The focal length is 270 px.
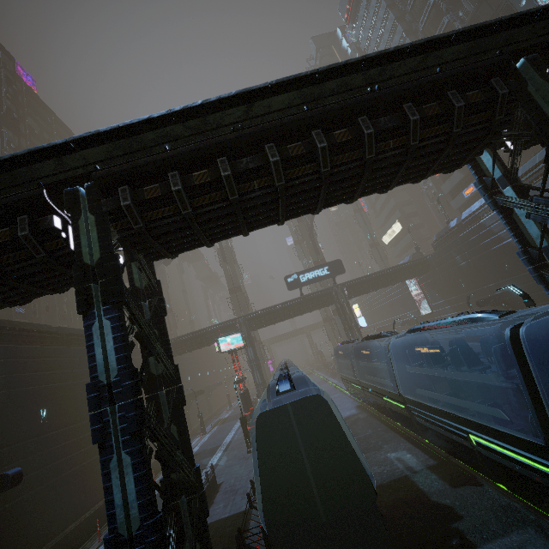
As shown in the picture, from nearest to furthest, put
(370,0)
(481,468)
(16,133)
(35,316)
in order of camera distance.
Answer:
(481,468)
(35,316)
(16,133)
(370,0)

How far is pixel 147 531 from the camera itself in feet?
17.8

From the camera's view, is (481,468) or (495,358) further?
(481,468)

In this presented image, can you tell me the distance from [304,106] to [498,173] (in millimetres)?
8253

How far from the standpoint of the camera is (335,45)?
7312 centimetres

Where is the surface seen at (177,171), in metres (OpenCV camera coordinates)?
(-2.56, -2.72, 7.23)

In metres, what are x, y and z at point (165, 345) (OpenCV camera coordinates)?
(-3.60, 2.33, 9.02)

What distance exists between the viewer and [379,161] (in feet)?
26.4

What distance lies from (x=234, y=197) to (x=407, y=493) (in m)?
13.9

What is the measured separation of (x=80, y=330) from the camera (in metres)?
25.8

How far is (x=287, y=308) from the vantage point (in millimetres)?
36344

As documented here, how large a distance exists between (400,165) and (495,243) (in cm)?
2484

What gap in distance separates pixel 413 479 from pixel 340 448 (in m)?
8.71

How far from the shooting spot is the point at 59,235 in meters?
7.23

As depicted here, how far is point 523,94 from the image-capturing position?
819cm

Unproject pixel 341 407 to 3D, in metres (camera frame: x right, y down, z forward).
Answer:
(7.18, 14.14, 29.28)

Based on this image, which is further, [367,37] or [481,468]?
[367,37]

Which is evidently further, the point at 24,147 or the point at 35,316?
the point at 24,147

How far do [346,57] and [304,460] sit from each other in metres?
88.5

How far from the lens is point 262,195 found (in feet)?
25.8

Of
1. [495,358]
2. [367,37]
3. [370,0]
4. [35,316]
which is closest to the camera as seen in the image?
[495,358]

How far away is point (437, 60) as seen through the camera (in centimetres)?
771

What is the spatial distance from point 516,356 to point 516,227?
18.0 feet
